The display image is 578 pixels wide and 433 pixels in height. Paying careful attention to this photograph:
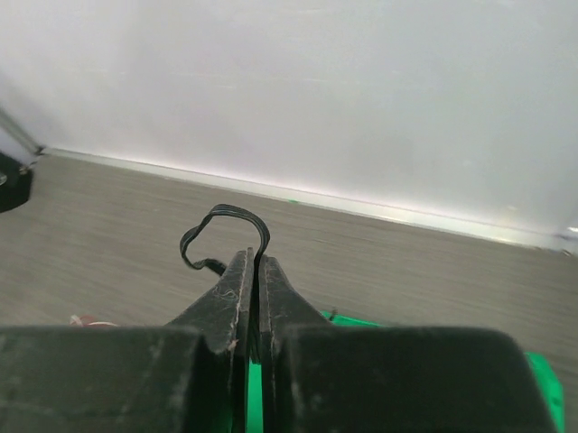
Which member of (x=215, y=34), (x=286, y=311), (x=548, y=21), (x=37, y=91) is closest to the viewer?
(x=286, y=311)

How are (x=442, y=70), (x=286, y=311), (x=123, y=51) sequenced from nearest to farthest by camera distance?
(x=286, y=311) < (x=442, y=70) < (x=123, y=51)

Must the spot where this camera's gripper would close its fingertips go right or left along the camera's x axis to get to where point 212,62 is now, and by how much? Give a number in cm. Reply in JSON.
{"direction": "left", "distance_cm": 8.9}

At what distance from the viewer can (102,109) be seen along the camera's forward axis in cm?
71.4

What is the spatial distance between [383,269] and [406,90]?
25.6 centimetres

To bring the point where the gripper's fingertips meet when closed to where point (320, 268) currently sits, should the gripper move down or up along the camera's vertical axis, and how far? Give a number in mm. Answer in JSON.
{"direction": "down", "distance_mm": 62}

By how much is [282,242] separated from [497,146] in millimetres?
332

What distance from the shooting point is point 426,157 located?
523 millimetres

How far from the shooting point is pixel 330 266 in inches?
23.61

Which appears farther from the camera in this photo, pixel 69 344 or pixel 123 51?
pixel 123 51

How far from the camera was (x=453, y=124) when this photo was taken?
462mm

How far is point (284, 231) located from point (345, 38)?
1.068 feet

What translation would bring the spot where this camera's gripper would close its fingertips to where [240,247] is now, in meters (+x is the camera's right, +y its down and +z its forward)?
(-0.069, 0.035, 0.505)

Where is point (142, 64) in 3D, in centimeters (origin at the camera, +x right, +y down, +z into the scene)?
(-21.8, -22.6, 56.6)

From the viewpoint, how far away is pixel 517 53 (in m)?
0.37

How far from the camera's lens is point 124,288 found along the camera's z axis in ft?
2.18

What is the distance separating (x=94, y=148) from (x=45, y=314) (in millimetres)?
387

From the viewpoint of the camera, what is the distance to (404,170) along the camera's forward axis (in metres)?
0.56

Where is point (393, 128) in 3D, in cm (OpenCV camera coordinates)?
(13.0, -11.1, 50.0)

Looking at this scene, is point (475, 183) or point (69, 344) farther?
point (475, 183)

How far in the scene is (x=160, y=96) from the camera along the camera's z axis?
0.61 meters

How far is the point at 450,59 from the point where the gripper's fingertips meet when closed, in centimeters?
34.8

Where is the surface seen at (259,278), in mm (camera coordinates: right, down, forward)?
(-9, 18, 116)

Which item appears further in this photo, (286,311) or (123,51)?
(123,51)

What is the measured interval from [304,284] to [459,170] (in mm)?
265

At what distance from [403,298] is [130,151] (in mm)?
616

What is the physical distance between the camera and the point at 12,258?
764 millimetres
